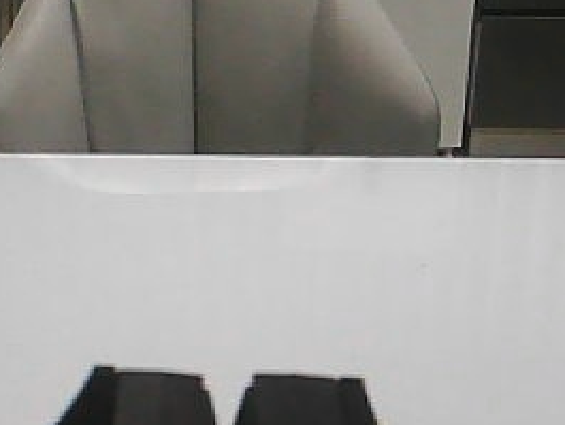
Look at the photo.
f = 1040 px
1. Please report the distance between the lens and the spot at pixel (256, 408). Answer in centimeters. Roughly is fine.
11 cm.
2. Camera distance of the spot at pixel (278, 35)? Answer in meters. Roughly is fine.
1.17 m.
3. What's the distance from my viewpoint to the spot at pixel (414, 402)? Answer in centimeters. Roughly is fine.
53 cm.
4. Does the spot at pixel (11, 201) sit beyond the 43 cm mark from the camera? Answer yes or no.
Yes.
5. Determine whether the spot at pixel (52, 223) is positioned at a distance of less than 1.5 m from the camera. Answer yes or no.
Yes.
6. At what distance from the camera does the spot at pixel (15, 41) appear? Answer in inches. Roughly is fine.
44 in.
